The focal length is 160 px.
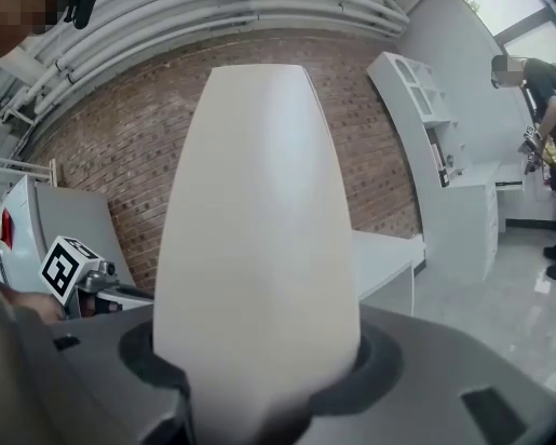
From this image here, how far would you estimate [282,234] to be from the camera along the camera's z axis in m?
0.068

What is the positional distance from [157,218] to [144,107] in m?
0.800

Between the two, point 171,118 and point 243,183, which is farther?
point 171,118

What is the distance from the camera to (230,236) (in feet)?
0.214

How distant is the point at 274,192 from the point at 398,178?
5.240 feet

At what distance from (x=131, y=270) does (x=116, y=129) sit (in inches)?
39.52

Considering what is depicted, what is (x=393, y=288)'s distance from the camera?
69.3cm

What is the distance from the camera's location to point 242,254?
0.063 meters

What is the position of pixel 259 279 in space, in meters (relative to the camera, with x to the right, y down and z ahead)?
(-0.007, 0.022, 0.061)

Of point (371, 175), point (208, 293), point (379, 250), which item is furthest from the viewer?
point (371, 175)

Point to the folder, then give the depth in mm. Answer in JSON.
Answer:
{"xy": [258, 255], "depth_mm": 64}

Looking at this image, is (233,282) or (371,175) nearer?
(233,282)

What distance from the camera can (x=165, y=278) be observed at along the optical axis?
0.189 feet

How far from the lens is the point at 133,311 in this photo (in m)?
0.060

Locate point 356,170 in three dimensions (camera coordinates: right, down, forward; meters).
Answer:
(0.583, -0.377, 1.124)

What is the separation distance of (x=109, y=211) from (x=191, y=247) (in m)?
1.274

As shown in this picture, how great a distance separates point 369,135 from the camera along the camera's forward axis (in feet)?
3.745

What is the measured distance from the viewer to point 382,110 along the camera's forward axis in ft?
3.837
